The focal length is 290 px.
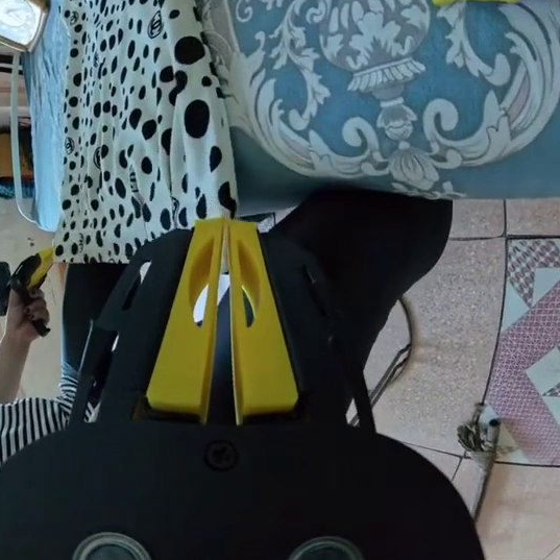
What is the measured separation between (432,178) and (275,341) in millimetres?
165

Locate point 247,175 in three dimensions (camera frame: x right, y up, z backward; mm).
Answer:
(-26, 90, -241)

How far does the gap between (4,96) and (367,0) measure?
2.921 m

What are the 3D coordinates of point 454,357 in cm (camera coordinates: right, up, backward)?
(48.9, -22.5, -75.0)

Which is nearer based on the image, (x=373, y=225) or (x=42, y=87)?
(x=373, y=225)

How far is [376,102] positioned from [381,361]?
0.865 meters

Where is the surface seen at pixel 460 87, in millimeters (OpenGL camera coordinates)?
(108, 100, -127)

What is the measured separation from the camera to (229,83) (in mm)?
217

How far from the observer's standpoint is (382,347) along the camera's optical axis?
889 millimetres

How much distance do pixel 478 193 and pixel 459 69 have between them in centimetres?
8.3

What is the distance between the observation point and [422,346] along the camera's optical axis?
800 millimetres

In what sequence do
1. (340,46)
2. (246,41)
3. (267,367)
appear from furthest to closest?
(246,41), (340,46), (267,367)

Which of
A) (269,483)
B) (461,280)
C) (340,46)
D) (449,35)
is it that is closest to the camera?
(269,483)

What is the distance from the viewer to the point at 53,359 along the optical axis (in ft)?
9.701

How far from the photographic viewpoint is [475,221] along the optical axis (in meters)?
0.642

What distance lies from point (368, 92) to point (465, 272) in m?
0.684

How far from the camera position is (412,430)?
87.1 centimetres

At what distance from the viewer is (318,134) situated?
0.186 m

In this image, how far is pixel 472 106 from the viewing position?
128mm

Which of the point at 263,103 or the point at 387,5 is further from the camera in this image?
the point at 263,103

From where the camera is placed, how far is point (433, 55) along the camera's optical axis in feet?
0.417

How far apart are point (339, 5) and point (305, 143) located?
10.6cm

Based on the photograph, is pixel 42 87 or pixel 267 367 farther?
pixel 42 87
